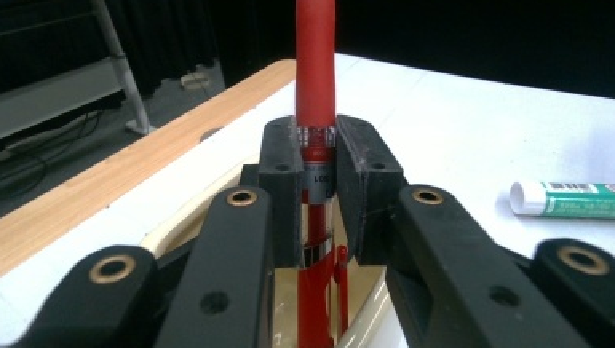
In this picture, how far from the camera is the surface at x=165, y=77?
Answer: The depth is 205.8 cm.
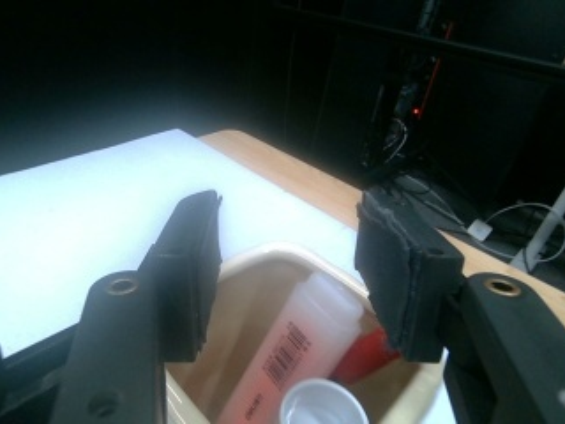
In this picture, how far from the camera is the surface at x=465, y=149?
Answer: The depth is 159.1 cm.
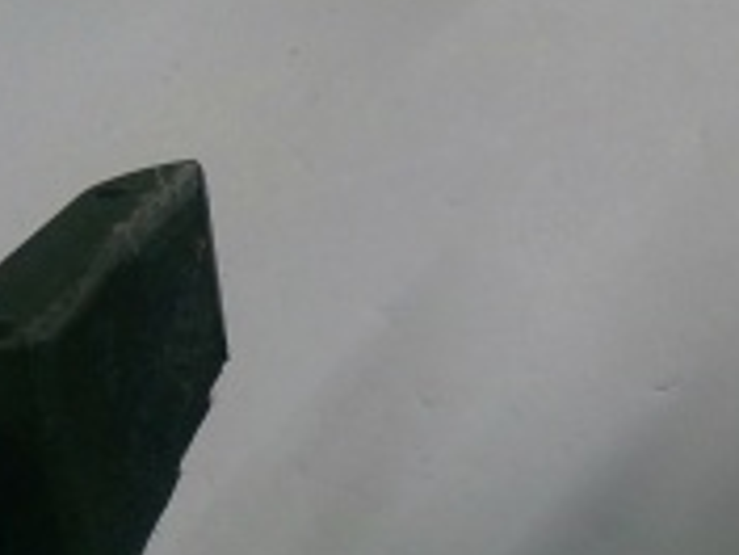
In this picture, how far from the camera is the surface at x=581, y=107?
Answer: The depth is 16.5 cm.
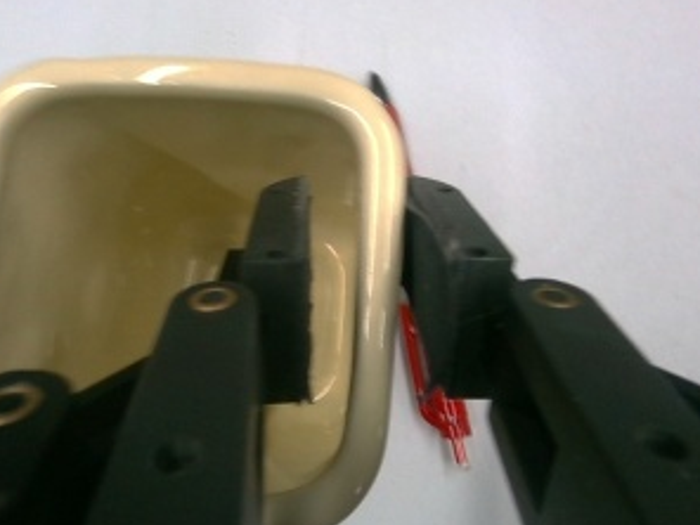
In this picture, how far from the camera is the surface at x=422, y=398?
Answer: The depth is 18.5 cm.
